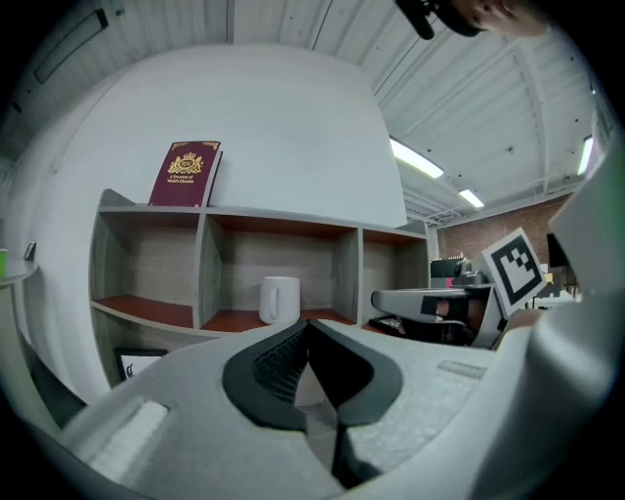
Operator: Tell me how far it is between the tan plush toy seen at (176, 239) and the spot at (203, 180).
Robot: Can't see any tan plush toy.
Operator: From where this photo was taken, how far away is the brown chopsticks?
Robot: Not in the image.
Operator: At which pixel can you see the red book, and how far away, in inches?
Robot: (186, 175), 10.8 in
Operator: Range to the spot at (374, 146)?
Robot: 21.4 in.
